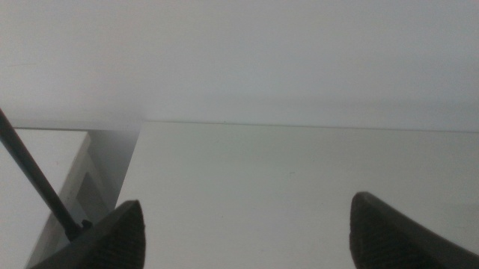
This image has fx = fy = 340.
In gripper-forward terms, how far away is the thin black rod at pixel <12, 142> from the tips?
approximately 23.4 centimeters
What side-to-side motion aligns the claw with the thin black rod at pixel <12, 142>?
left by 24.4 centimeters
